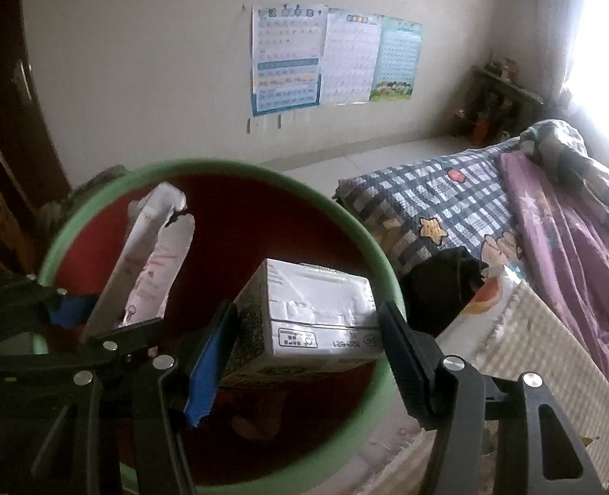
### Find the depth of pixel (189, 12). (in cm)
80.9 cm.

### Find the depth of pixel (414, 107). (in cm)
185.9 cm.

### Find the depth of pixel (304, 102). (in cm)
143.0 cm.

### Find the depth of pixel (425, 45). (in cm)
147.0 cm.

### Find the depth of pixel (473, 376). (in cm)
6.5 cm.

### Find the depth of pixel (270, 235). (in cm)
25.0 cm.

